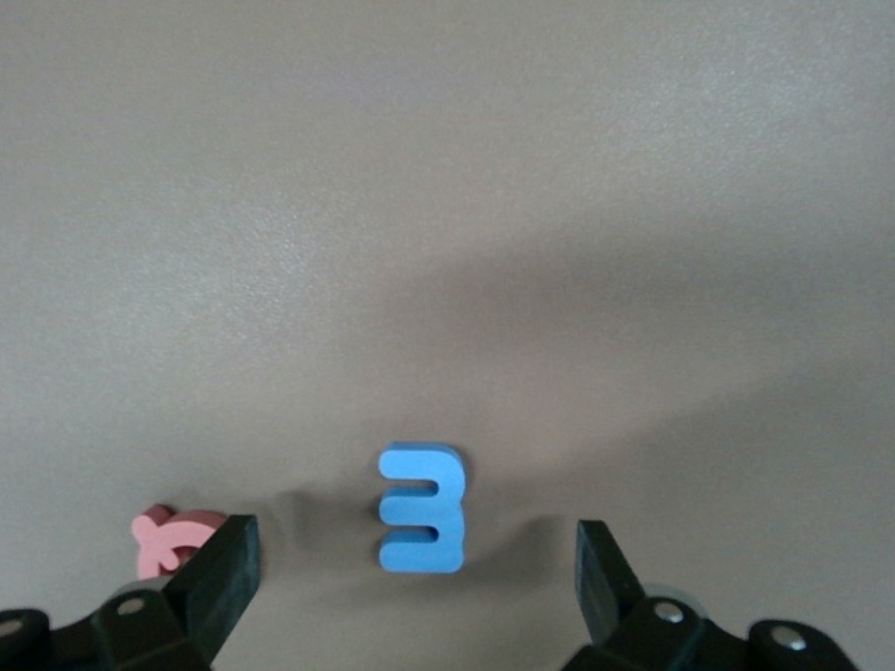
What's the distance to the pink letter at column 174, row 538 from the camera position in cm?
around 15.7 cm

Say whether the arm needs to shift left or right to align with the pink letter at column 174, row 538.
left

